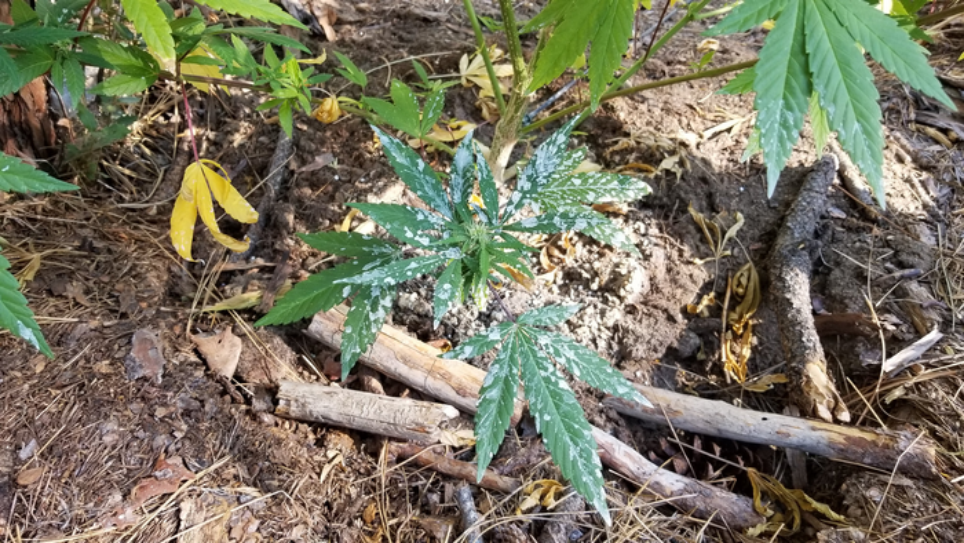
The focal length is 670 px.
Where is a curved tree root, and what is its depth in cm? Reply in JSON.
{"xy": [798, 299], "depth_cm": 62.5}
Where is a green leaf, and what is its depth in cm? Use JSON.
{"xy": [562, 423], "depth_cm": 44.0}
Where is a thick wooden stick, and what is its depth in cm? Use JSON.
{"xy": [468, 386], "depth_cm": 57.2}
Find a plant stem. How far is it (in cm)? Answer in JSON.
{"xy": [638, 90], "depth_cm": 57.4}
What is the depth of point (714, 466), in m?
0.59
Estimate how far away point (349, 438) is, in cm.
56.4
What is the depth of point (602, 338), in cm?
63.5
